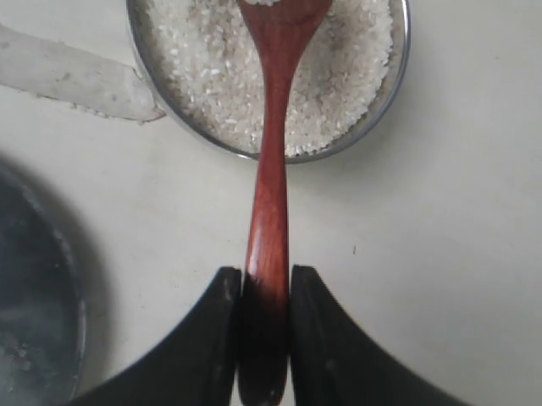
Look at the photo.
depth of the spoon seen at [268, 178]
Write numbers in words.
Twelve centimetres.
From this vantage point, how far off is the spot at pixel [414, 83]? Write numbers in words.
Thirty centimetres.
Give the depth of the spot at pixel [170, 132] relative to the camera. Write numbers in words.
Twenty-four centimetres.
What's the range from the camera to the spot at pixel [33, 14]? Write numbers in words.
Twenty-two centimetres.
Tell me the distance from the viewpoint to the spot at pixel [525, 217]. Write numbers in words.
Thirty-four centimetres.
